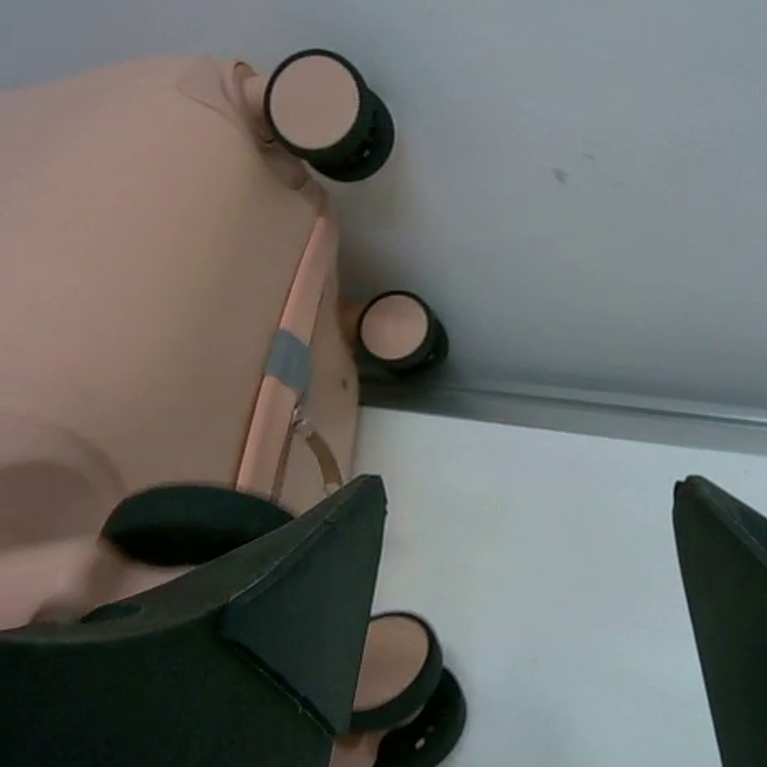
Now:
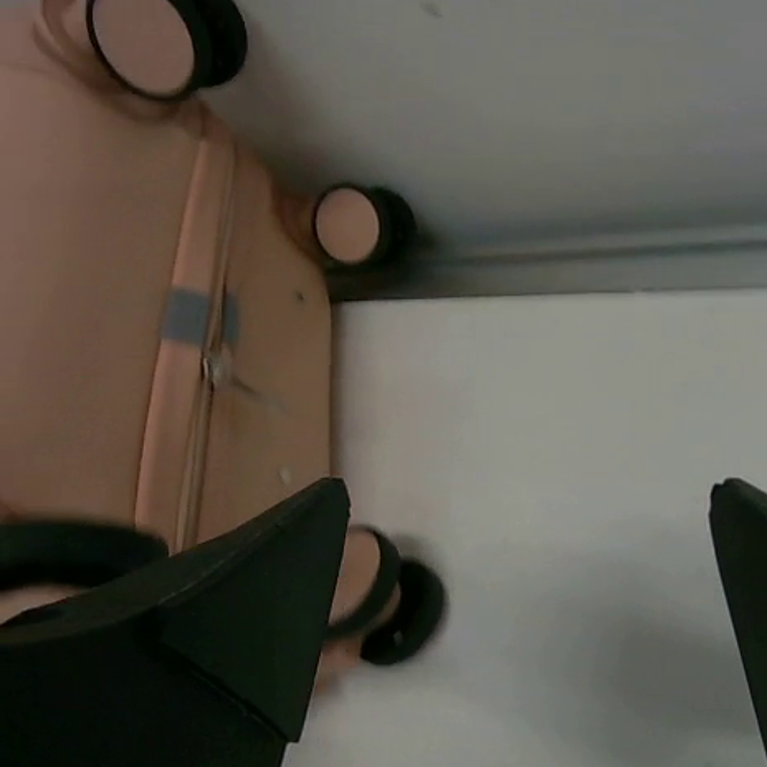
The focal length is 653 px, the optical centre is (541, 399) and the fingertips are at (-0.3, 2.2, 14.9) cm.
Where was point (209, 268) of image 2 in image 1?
[311, 323]
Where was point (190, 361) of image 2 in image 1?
[288, 403]
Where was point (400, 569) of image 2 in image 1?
[439, 666]
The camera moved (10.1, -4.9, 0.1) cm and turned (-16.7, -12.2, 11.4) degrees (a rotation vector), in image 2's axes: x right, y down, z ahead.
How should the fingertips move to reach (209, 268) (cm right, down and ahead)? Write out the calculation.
Match in image 1: (311, 323)
Lens distortion: small
Corrected for the turn = (311, 323) rotated by (16.7, 12.2, -11.4) degrees = (419, 164)
Disparity in x = 419 − 209 = 210 px
Pixels from centre = 419 − 541 = -122 px
Depth = (focal length × move right − pixels from centre × move ahead) ÷ disparity = (653 × 10.1 − (-122) × 0.1) ÷ 210 = (6595.3 − (-12.2)) ÷ 210 = 6607.5 ÷ 210 = 31.5 cm
Right of the camera ≈ -16.2 cm
Down from the camera ≈ -6.4 cm
Offset = (right, down, depth) − fingertips = (-16.2, -6.4, 31.5) − (-0.3, 2.2, 14.9) = (-15.9, -8.6, 16.6) cm
Would closing now pinch that exact spot? no
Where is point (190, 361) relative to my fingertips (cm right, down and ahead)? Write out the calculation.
Match in image 1: (288, 403)
Lens distortion: small
Corrected for the turn = (288, 403) rotated by (16.7, 12.2, -11.4) degrees = (419, 250)
Disparity in x = 419 − 190 = 229 px
Pixels from centre = 419 − 541 = -122 px
Depth = (focal length × move right − pixels from centre × move ahead) ÷ disparity = (653 × 10.1 − (-122) × 0.1) ÷ 229 = (6595.3 − (-12.2)) ÷ 229 = 6607.5 ÷ 229 = 28.9 cm
Right of the camera ≈ -15.7 cm
Down from the camera ≈ -1.7 cm
Offset = (right, down, depth) − fingertips = (-15.7, -1.7, 28.9) − (-0.3, 2.2, 14.9) = (-15.4, -3.9, 14.0) cm
Would closing now pinch that exact spot? no
